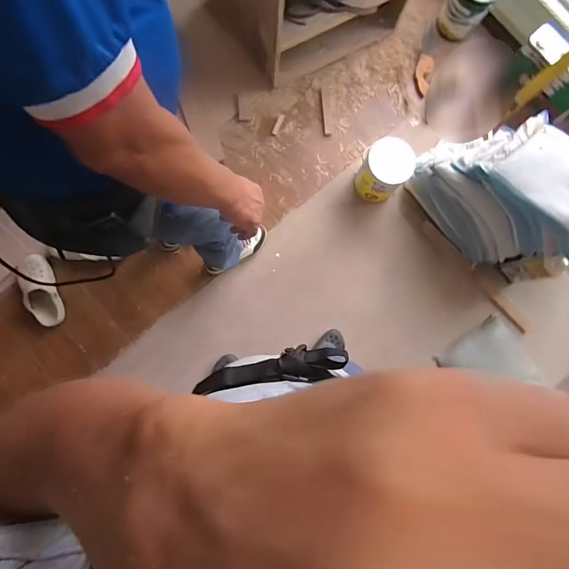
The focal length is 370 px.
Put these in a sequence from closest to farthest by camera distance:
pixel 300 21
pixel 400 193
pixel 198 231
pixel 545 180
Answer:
1. pixel 198 231
2. pixel 545 180
3. pixel 300 21
4. pixel 400 193

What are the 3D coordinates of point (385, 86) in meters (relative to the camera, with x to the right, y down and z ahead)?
(0.413, -0.814, 1.500)

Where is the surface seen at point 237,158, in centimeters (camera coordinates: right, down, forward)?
(-18.4, -49.2, 143.0)

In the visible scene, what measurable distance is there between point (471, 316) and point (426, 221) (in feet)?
1.331

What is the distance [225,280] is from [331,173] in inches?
23.26

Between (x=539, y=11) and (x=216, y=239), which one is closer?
(x=216, y=239)

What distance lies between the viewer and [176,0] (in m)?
1.571

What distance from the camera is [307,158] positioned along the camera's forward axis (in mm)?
1455

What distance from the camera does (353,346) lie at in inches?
55.73

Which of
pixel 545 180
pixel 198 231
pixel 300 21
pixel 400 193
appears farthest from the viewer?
pixel 400 193

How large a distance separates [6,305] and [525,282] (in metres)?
1.942

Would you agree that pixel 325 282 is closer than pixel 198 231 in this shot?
No

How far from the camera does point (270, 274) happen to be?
139.9cm

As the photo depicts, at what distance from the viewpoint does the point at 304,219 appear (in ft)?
4.716

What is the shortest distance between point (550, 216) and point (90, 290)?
1495mm

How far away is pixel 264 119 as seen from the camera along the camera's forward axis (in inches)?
57.86

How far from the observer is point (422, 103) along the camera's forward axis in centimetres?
150.2

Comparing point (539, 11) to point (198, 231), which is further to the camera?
point (539, 11)

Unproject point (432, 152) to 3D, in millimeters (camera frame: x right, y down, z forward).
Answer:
(558, -497, 1379)

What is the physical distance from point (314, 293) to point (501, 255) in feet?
2.229

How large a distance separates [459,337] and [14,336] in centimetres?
168.6

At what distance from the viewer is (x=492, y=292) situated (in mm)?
1413

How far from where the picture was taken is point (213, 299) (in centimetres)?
137.8
